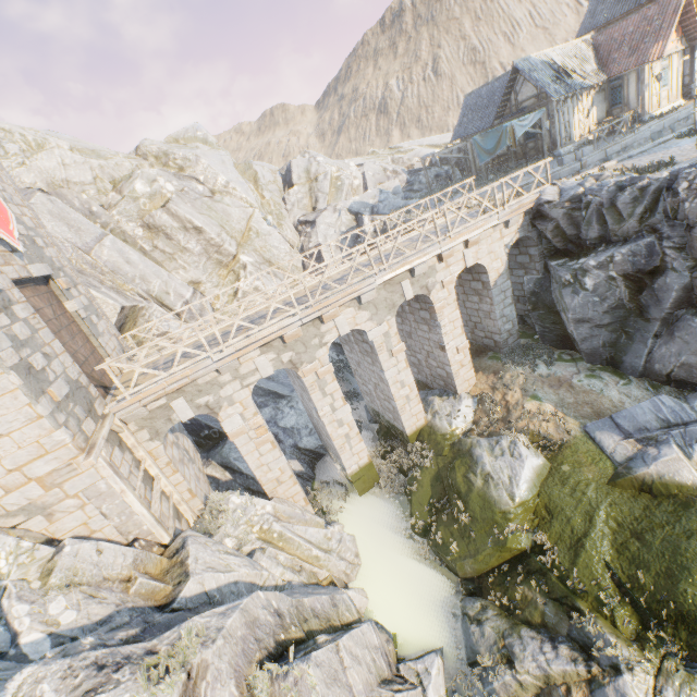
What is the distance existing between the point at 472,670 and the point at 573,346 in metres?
12.5

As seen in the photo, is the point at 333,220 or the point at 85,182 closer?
the point at 85,182

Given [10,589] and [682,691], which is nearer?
[10,589]

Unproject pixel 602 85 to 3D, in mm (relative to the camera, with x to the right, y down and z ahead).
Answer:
(17501, -18101, 23984)

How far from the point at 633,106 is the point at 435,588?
103 ft

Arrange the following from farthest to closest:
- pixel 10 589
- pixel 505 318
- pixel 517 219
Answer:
pixel 505 318, pixel 517 219, pixel 10 589

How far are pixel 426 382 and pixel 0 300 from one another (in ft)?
52.2

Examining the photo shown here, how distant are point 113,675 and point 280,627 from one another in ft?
10.2

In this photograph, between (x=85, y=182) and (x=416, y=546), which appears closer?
(x=416, y=546)

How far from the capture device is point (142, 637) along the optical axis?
5.73m

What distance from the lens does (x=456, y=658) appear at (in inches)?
363

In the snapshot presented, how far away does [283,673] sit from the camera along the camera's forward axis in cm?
582

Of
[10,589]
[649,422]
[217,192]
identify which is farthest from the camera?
[217,192]

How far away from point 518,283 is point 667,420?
28.2 ft

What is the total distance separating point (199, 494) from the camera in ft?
39.5

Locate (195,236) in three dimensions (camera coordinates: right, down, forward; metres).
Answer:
(-10.59, -7.72, 24.11)

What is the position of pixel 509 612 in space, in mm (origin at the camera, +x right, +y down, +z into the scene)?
(4296, 7063, 9320)

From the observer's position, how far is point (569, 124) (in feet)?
77.2

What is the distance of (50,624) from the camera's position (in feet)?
18.7

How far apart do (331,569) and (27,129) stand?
29845 mm

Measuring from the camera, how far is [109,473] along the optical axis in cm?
805

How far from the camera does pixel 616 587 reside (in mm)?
8703

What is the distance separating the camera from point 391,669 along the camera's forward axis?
880 cm
